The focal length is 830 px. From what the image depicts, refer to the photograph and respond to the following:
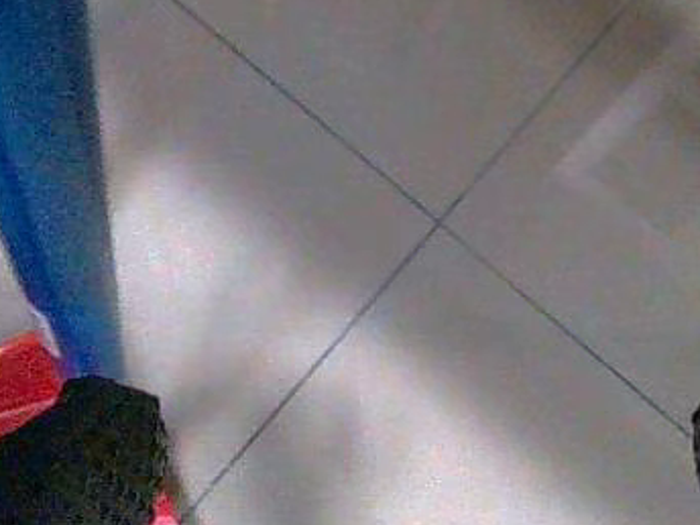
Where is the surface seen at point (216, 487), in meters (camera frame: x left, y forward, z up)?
(0.097, 0.584, -0.163)

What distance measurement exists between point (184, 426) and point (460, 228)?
0.28m

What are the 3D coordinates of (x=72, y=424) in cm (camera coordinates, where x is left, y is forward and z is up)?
(2.9, 8.5, -1.7)

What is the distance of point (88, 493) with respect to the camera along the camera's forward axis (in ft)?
0.26

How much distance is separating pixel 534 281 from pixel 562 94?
0.646 ft

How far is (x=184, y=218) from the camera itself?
65.5 centimetres

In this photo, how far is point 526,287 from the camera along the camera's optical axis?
2.271 ft

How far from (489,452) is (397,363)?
101mm

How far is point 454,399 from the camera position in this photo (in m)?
0.64

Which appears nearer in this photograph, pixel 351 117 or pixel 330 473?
pixel 330 473

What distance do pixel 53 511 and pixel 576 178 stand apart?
0.72m

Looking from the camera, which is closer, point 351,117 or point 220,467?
point 220,467

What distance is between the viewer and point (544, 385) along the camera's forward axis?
66.0 centimetres

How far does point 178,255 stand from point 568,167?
359 mm

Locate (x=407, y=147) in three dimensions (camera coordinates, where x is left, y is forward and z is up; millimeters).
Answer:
(-50, 721, 98)

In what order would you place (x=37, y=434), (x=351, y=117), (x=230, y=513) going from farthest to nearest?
(x=351, y=117), (x=230, y=513), (x=37, y=434)

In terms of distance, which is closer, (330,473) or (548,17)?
(330,473)

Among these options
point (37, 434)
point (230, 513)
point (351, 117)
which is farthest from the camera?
point (351, 117)

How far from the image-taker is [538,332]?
26.72 inches

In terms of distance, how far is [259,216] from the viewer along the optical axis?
0.67 m

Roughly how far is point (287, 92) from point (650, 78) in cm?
35.6

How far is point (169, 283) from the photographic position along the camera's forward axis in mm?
633

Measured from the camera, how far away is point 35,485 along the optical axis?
0.238 ft
